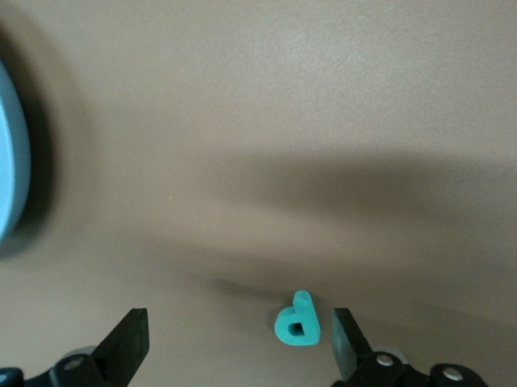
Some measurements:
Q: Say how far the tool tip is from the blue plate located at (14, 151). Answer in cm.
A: 16.1 centimetres
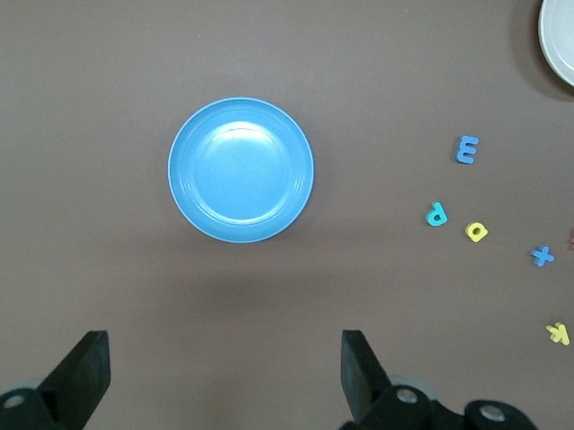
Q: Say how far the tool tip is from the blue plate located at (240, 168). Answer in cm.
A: 39.7 centimetres
